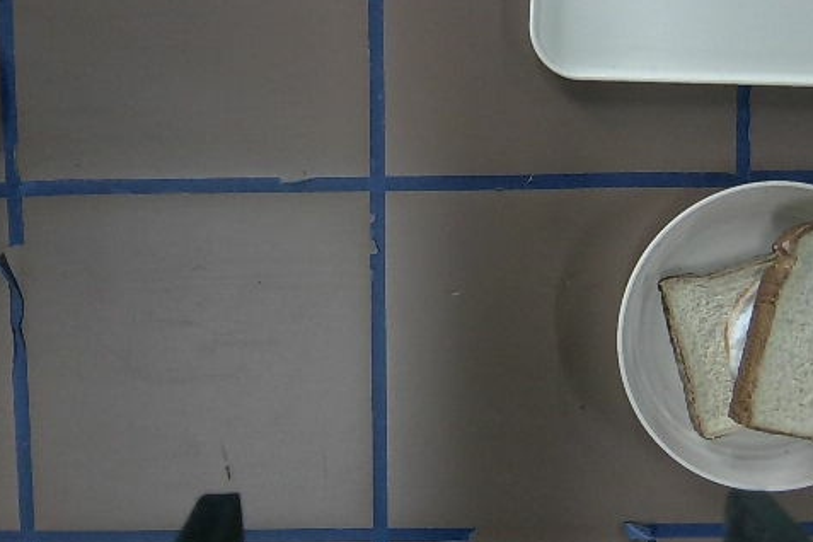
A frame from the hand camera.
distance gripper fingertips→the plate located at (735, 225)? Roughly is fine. 41 centimetres
